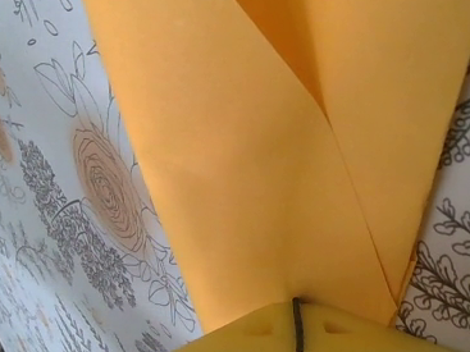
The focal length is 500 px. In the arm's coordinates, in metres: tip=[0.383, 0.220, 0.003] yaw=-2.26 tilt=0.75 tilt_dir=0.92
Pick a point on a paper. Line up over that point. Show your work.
Paper: at (269, 33)
Going straight down, the gripper lands at: (307, 320)
Gap right in the picture ≈ -0.004 m
Gap up in the picture ≈ 0.055 m
Picture right, in the arm's axes = (cos(yaw), sin(yaw)) = (cos(-2.26), sin(-2.26)) = (-0.636, -0.772)
Picture up, in the arm's axes = (-sin(yaw), cos(yaw)) = (0.772, -0.636)
Move = gap right × picture right + gap up × picture up = -0.004 × (-0.636, -0.772) + 0.055 × (0.772, -0.636) = (0.045, -0.032) m
Goal = tip + move = (0.383, 0.220) + (0.045, -0.032) = (0.428, 0.188) m
Distance to move = √(0.045² + (-0.032)²) = 0.055 m
Lined up before moving (within 0.02 m)? 0.055 ≥ 0.02, so no
